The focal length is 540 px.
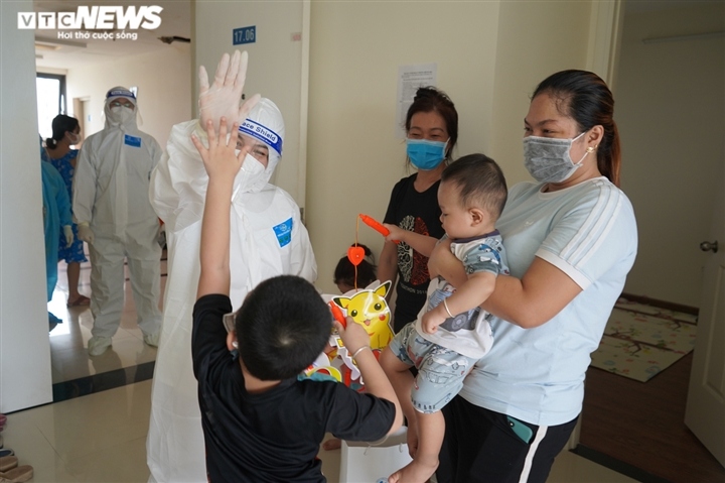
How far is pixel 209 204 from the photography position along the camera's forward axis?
1178 millimetres

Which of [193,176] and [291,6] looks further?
[291,6]

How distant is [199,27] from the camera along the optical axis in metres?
3.24

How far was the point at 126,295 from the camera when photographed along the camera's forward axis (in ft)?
16.6

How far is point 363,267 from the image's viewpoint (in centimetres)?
246

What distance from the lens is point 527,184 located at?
144 centimetres

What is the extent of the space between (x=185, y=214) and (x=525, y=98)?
152 cm

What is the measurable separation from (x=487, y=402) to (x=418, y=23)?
1.72 meters

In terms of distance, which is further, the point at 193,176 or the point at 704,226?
the point at 704,226

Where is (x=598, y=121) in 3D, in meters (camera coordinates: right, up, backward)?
(0.54, 0.27, -1.22)

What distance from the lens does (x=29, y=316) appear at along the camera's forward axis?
278 cm

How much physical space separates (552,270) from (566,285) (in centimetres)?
4

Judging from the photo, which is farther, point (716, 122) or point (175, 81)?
point (175, 81)

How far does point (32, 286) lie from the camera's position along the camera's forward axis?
2.76 meters

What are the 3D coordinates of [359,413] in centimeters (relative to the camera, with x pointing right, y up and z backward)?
(0, -33, -103)

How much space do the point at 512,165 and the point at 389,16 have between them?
884 millimetres

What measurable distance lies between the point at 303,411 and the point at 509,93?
1.67 metres

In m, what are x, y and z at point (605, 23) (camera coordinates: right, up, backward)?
(1.10, 0.99, -2.44)

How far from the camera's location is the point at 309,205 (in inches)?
116

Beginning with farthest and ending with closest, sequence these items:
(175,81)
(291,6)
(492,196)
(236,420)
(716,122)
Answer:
(175,81)
(716,122)
(291,6)
(492,196)
(236,420)

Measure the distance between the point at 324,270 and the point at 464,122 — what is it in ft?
3.72

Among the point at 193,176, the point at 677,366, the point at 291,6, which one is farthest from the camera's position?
the point at 677,366

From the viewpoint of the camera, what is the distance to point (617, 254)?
44.0 inches
